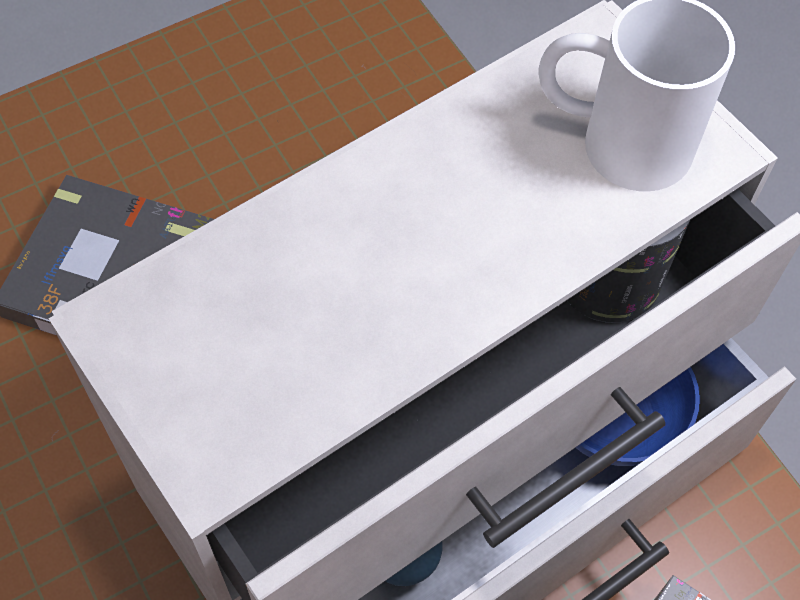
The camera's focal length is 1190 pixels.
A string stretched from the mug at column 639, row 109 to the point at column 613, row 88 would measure 2.0 centimetres.
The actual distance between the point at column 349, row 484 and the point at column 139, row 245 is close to 33.9 centimetres.
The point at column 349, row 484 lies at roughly 77.9 centimetres from the camera.
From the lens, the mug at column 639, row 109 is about 66.7 centimetres away.
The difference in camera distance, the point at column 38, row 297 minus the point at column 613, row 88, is 30.8 centimetres.
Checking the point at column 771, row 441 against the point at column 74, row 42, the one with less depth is the point at column 771, row 441.
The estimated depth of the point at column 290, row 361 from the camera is 67.1 centimetres.
